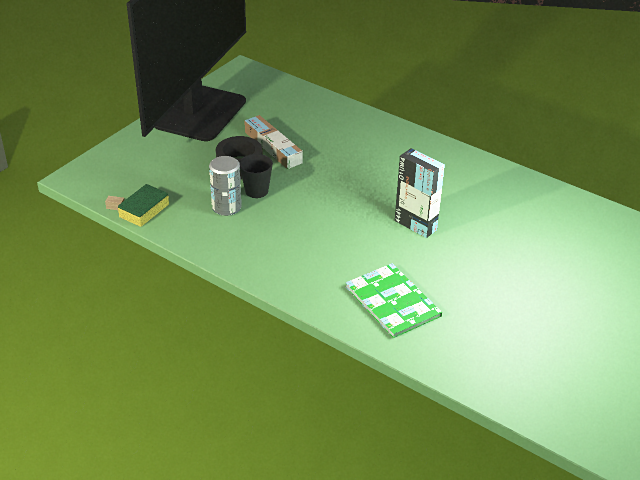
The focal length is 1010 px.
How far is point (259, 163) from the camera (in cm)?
230.0
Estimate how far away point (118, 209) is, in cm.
221.5
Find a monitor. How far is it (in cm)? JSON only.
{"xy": [181, 63], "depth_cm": 237.7}
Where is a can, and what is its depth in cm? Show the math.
Location: (225, 185)
Opposite edges: (223, 156), (227, 215)
Span in the image = sqrt((227 - 223)^2 + (215 - 156)^2) = 59 px
Actual span: about 13.2 cm
Depth = focal length * actual span / span in the image = 1010 * 13.2 / 59 = 226.0 cm
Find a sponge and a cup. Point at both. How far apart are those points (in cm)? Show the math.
Sponge: pixel (143, 205), depth: about 221.2 cm
Cup: pixel (256, 174), depth: about 223.5 cm
Difference in the image plane: about 25.6 cm
Depth difference = 223.5 - 221.2 = 2.3 cm
Straight-line distance = sqrt(difference in the image plane^2 + depth difference^2) = sqrt(25.6^2 + 2.3^2) = 25.7 cm
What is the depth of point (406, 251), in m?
2.157
